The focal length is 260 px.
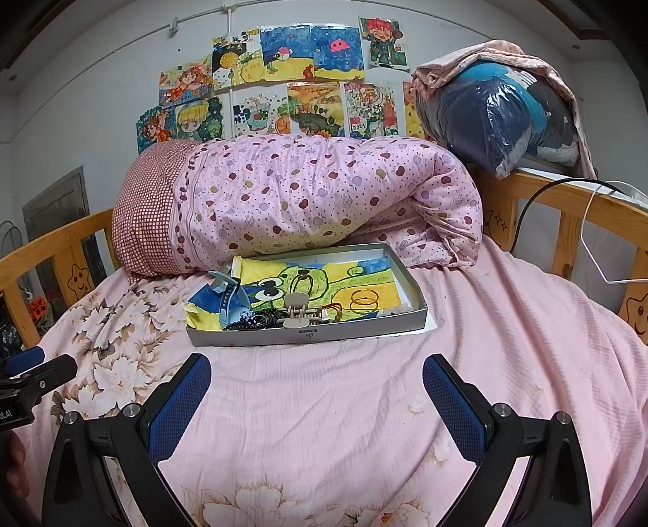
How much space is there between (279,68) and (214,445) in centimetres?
135.7

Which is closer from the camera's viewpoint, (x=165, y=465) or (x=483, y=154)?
(x=165, y=465)

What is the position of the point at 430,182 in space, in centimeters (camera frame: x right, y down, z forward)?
(21.2, -16.3, 45.9)

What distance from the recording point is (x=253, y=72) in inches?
36.71

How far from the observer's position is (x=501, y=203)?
19.18 inches

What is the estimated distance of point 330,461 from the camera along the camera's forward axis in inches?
6.63

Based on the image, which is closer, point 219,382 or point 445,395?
point 445,395

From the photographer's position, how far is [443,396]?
0.274 feet

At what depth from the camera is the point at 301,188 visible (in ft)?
1.581

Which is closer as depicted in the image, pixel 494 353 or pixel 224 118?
pixel 494 353

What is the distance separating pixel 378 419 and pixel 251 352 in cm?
18.9

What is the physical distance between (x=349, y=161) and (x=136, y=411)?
50.0 cm

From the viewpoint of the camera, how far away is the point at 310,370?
0.280 meters

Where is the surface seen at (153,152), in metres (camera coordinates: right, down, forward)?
(-0.509, -0.350, 0.593)

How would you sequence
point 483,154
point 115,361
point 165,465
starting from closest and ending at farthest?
point 165,465
point 115,361
point 483,154

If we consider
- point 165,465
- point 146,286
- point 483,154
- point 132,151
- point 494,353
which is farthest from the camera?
point 132,151

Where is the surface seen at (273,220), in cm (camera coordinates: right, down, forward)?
(-9.5, -8.1, 47.1)

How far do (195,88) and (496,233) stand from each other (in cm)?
136.7

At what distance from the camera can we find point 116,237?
501 millimetres

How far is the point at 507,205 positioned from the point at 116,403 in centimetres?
80.3

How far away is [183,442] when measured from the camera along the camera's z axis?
0.582 feet

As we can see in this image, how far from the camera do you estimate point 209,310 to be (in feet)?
1.309

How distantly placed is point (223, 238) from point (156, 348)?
25.6 cm
